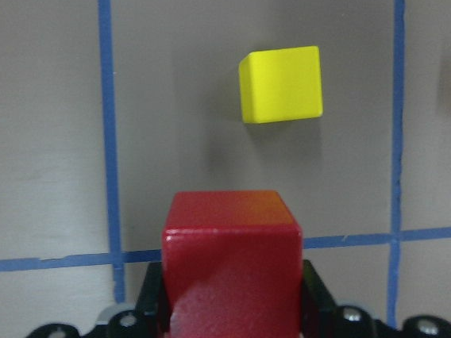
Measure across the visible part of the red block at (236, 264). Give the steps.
Physical size ≈ 5.0 cm
Opposite edges: (163, 264), (301, 264)
Size in pixels = 301 - 163 = 138 px
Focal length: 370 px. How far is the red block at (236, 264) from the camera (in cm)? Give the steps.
Distance from the camera = focal length * physical size / size in pixels = 370 * 5.0 / 138 = 13.4 cm
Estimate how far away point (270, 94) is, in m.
0.254
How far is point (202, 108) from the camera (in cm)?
30.1
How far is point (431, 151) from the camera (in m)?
0.319
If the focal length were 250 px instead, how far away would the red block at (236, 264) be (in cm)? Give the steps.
Distance from the camera = focal length * physical size / size in pixels = 250 * 5.0 / 138 = 9.1 cm
